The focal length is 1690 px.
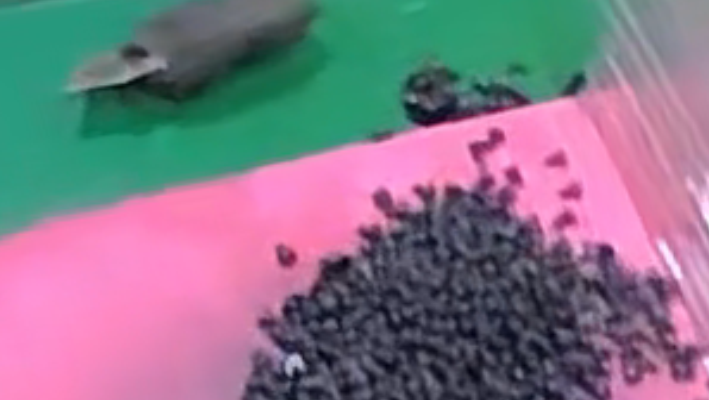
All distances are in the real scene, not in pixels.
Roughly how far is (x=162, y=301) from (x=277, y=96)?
0.082m

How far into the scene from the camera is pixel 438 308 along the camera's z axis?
43.4 cm

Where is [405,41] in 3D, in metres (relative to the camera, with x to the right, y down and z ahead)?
(0.015, -0.047, 0.506)

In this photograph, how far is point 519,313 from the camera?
43.8 cm

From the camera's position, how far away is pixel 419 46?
50.6cm

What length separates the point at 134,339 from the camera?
0.437 metres

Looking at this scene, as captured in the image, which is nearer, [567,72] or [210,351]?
[210,351]

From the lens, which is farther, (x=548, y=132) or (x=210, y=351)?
(x=548, y=132)

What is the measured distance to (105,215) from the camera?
1.518 feet

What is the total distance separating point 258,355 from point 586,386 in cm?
8.4

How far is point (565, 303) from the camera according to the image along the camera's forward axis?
0.444 m

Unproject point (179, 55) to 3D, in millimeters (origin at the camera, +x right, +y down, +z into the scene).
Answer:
(-50, -41, 483)

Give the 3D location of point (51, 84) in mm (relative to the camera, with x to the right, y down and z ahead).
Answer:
(-86, -33, 482)

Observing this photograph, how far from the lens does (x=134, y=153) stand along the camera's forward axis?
0.487 meters

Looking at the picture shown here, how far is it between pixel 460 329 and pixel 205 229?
2.99 inches

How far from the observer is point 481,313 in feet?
1.427

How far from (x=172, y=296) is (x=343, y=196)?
2.17 inches

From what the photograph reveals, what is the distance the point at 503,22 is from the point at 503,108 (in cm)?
3.2

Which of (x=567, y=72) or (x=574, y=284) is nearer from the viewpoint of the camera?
(x=574, y=284)

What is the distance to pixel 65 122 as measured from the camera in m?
0.483

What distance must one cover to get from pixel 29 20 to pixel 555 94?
0.516 ft
